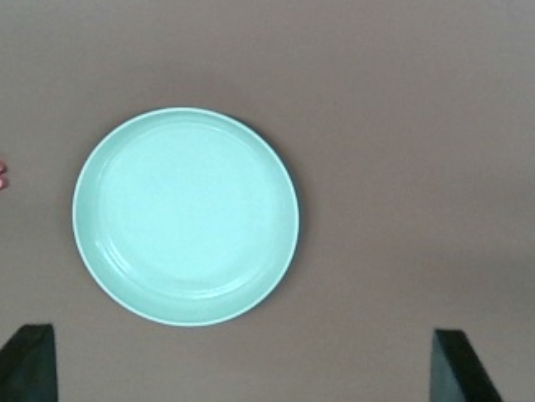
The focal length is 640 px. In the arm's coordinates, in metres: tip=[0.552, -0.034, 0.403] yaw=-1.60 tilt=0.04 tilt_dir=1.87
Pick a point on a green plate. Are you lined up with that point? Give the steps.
Green plate: at (187, 215)
Spot straight below the gripper: (294, 118)
Offset right in the image ≈ -0.097 m
Offset up in the image ≈ -0.089 m
Image right, in the arm's axes = (cos(yaw), sin(yaw)) = (cos(-1.60), sin(-1.60)) = (-0.029, -1.000)
Image up, in the arm's axes = (-sin(yaw), cos(yaw)) = (1.000, -0.029)
Move = offset right * image right + offset up * image up = -0.097 * (-0.029, -1.000) + (-0.089) * (1.000, -0.029) = (-0.086, 0.100) m
Target = tip + move = (0.552, -0.034) + (-0.086, 0.100) = (0.466, 0.066) m
Distance to move = sqrt((-0.086)^2 + 0.100^2) = 0.132 m
Lined up (within 0.02 m)? 0.132 >= 0.02, so no
